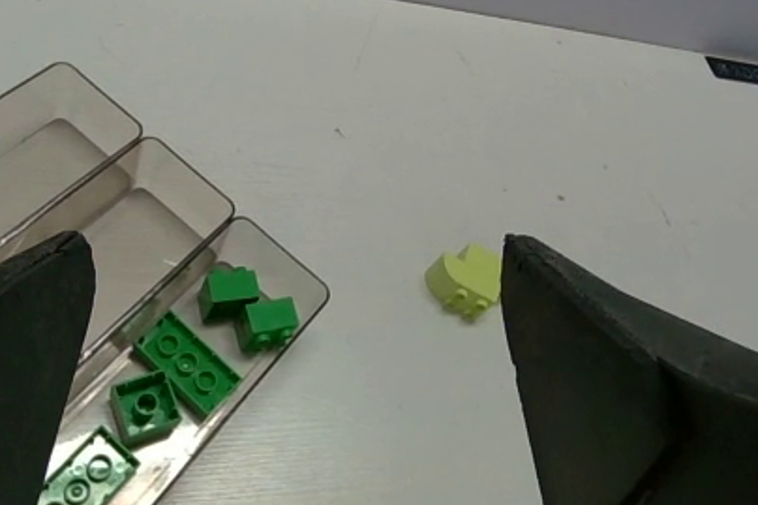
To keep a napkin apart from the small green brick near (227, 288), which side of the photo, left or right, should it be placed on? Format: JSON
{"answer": "right"}

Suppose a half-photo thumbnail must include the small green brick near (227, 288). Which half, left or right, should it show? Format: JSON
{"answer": "left"}

